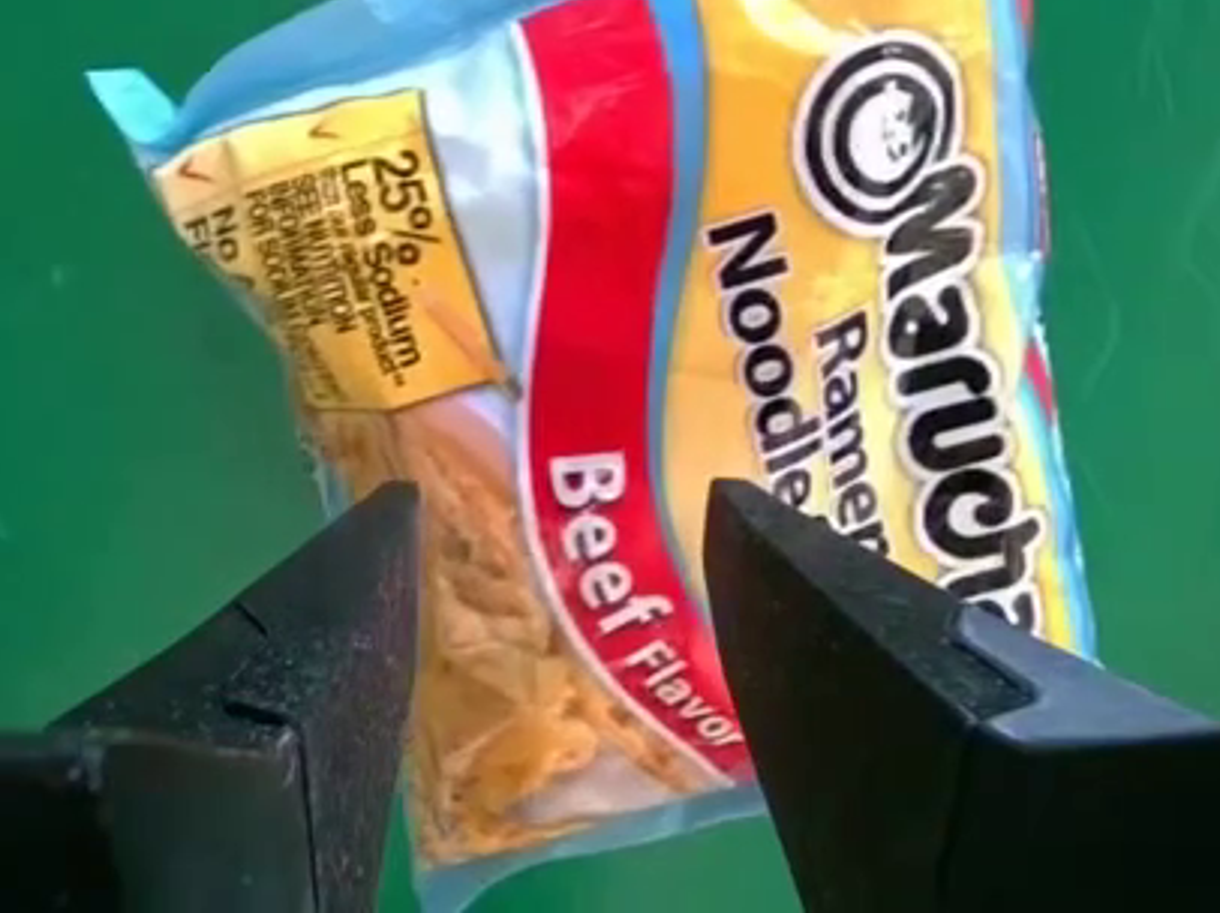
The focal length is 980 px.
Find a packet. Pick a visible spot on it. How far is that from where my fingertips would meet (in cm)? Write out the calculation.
Where the fingertips would meet: at (587, 539), depth ≈ 10.9 cm
Packet: at (602, 190), depth ≈ 11.5 cm
Ahead = object depth - fingertip depth = 11.5 - 10.9 = 0.6 cm
Right of the fingertips ≈ 0.2 cm
Down from the fingertips ≈ -4.0 cm
Total distance = √(ahead² + right² + down²) = √(0.6² + 0.2² + (-4.0)²) = 4.0 cm
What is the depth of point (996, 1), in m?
0.113
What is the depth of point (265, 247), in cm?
11.9
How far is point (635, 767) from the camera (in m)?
0.140
